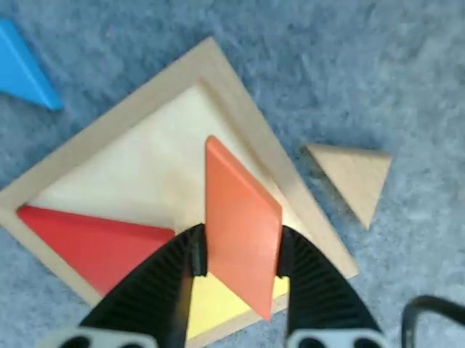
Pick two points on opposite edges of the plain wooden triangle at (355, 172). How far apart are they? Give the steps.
Physical span ≈ 2.3 cm
Endpoints: (336, 187), (382, 153)
Span in pixels = √((382 - 336)² + (187 - 153)²) = 57 px
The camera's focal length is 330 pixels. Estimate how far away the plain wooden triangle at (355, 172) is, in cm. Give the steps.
Depth = focal length · physical span / span in pixels = 330 · 2.3 / 57 = 13.3 cm
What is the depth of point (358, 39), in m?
0.121
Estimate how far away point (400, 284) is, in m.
0.163
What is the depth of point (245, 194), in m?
0.103
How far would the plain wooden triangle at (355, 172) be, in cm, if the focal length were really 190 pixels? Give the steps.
Depth = focal length · physical span / span in pixels = 190 · 2.3 / 57 = 7.7 cm
